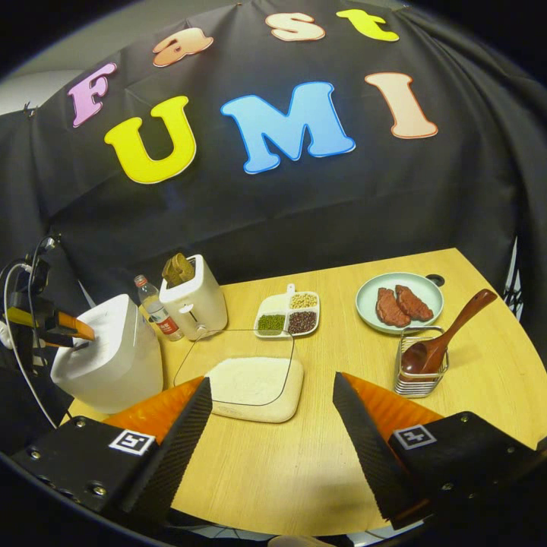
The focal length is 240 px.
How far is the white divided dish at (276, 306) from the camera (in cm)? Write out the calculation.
Real size ≈ 15.5 cm
Edge pixels: (258, 310), (319, 310)
Apparent size = 319 − 258 = 61 px
Depth = focal length × real size ÷ apparent size = 240 × 15.5 ÷ 61 = 61.0 cm
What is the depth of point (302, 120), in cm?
56.3
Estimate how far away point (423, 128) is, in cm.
50.6
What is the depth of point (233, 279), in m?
0.861
